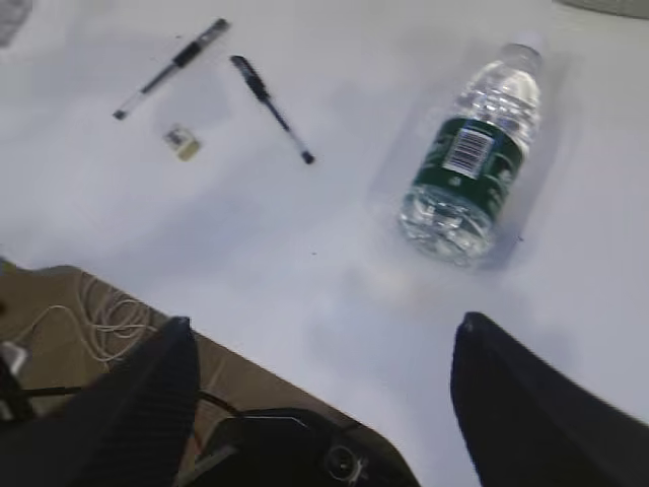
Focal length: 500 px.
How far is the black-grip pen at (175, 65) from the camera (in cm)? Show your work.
Physical size: about 15.4 cm
Endpoints: (116, 118), (227, 20)
Size in pixels = sqrt((227 - 116)^2 + (118 - 20)^2) = 148 px
Distance from the camera = focal length * physical size / size in pixels = 500 * 15.4 / 148 = 52.0 cm
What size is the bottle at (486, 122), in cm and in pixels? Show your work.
Physical size: about 17.1 cm
Endpoints: (435, 255), (520, 35)
Size in pixels = sqrt((520 - 435)^2 + (255 - 35)^2) = 236 px
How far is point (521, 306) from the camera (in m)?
0.330
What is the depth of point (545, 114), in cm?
38.2
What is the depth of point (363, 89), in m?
0.440
